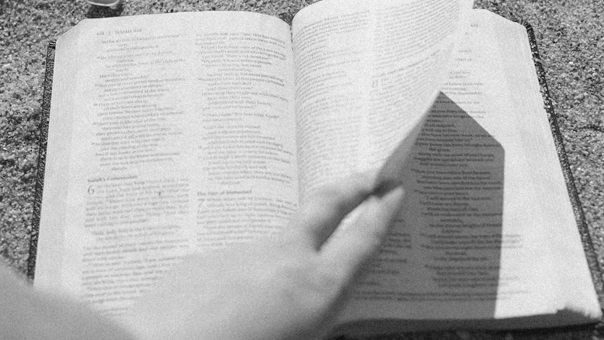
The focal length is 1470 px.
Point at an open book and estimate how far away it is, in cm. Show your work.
Location: (303, 130)
Edge pixels: (46, 125), (572, 182)
Apparent span = sqrt((572 - 46)**2 + (182 - 125)**2) = 529 px
Physical span ~ 28.2 cm
Distance = focal length * physical span / apparent span = 1470 * 28.2 / 529 = 78.4 cm
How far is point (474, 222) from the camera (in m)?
0.761
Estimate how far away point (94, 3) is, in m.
0.899
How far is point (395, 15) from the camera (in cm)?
82.4
